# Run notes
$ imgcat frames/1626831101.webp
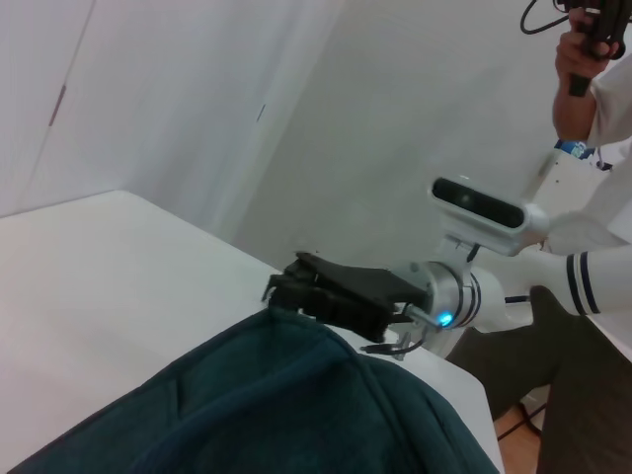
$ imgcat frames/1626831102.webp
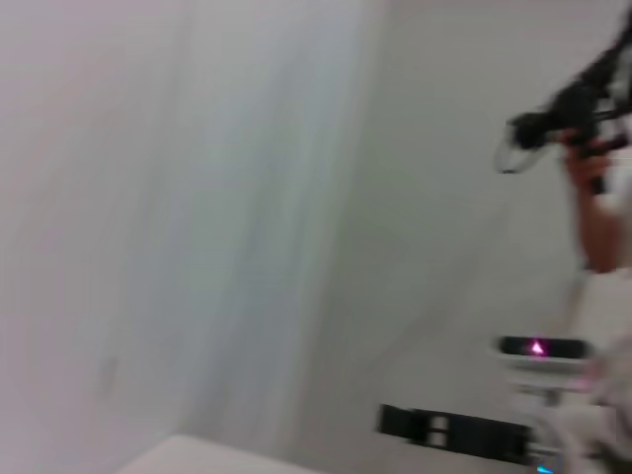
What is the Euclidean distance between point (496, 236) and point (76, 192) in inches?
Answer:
Just about 52.6 inches.
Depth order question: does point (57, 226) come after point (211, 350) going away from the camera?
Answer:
no
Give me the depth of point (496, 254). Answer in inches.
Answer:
That's 66.0 inches.
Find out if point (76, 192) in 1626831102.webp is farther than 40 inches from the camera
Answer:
no
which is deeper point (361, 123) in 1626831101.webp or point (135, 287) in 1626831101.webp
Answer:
I'd go with point (361, 123) in 1626831101.webp.
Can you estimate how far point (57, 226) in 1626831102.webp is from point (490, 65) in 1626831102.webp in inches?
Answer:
Looks like 55.5 inches.
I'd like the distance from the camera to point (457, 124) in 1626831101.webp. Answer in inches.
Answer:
Close to 64.3 inches.
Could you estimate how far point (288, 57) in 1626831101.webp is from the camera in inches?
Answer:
I'd say 52.3 inches.
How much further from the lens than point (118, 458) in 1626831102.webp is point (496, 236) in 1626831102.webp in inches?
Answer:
Around 35.8 inches, I think.
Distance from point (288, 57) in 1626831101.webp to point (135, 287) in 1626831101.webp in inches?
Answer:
33.3 inches
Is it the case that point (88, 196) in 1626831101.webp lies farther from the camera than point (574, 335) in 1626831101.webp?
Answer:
no
